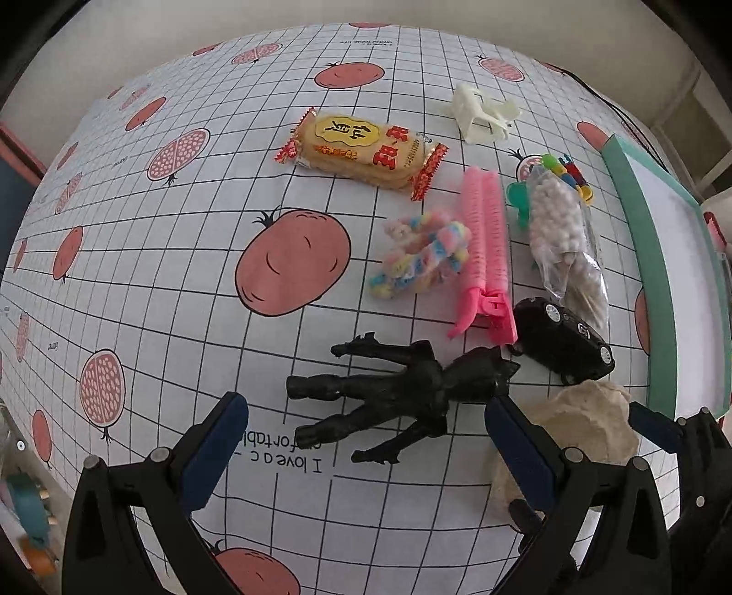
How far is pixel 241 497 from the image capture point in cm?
12.4

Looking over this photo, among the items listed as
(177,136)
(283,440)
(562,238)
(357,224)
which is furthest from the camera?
(177,136)

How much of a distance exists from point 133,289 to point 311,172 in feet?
0.511

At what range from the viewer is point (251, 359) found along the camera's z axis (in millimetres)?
142

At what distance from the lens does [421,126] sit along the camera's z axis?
0.597 feet

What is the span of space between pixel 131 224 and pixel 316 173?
16.8 centimetres

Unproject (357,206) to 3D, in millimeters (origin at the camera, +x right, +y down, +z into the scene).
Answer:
(-5, -66, 163)

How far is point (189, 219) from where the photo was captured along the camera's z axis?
0.166 m

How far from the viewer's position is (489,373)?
0.114m

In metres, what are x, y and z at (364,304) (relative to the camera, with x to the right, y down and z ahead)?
(0.000, -0.006, 0.148)

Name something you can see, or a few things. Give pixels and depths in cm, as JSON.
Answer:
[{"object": "cracker packet", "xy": [366, 151], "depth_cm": 14.5}]

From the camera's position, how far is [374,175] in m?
0.154

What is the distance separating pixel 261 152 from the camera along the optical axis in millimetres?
178

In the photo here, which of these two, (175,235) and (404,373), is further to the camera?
(175,235)

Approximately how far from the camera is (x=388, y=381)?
12.0 cm

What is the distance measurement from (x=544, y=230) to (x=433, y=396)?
98 millimetres

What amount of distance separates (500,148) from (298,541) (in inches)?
12.03
